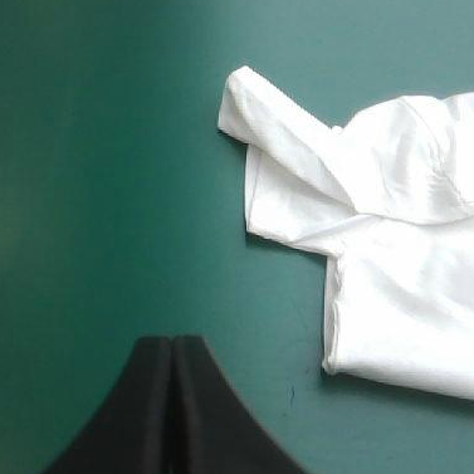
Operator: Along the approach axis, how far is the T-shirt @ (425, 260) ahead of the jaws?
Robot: Approximately 237mm.
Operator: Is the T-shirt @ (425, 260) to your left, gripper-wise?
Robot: Nope.
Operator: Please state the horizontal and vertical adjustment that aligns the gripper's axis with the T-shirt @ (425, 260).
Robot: Right 153mm, then down 85mm.
